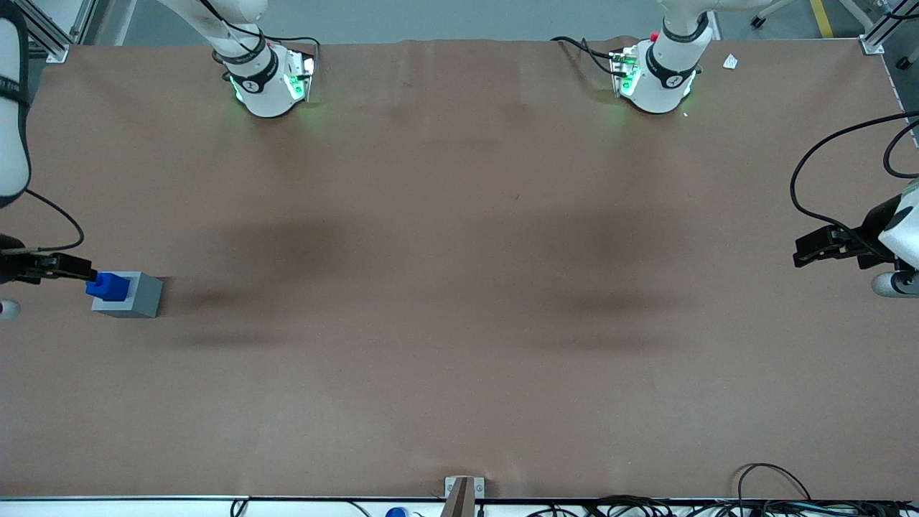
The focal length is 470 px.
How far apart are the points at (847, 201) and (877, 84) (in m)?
0.403
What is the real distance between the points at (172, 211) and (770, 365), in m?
1.463
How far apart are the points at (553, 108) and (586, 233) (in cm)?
37.7
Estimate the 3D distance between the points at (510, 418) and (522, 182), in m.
0.578
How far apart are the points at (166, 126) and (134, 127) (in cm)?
8.7
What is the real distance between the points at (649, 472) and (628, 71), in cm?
99.0
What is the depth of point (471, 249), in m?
1.145
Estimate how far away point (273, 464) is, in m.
0.985
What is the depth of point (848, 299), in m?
1.084
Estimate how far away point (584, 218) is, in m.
1.168
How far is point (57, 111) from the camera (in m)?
1.313
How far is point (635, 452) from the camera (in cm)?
98.0
